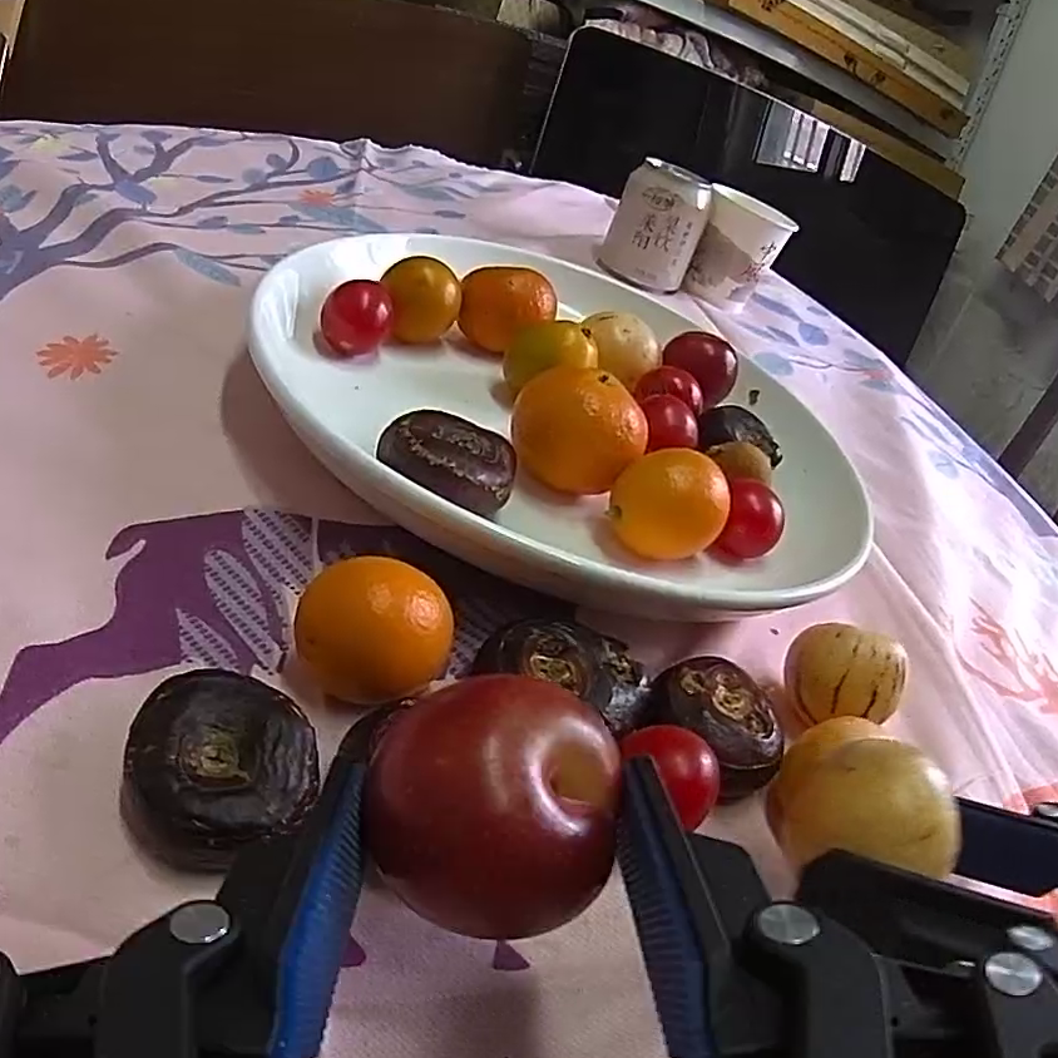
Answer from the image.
Operator: Taking x as the pixel column, increasing rightward, which object would argmax over x return: the paper cup or the dark red apple?
Robot: The paper cup.
Operator: Scanning the photo from left to right, which object comes up first: the paper cup or the dark red apple?
Robot: The dark red apple.
Operator: Starting a slow downward pan at the top of the picture, which would a viewer see before the other: the paper cup or the dark red apple?
Robot: The paper cup.
Operator: Would a stick that only spans the distance from the camera to the paper cup be long enough to touch the dark red apple from the camera?
Robot: Yes.
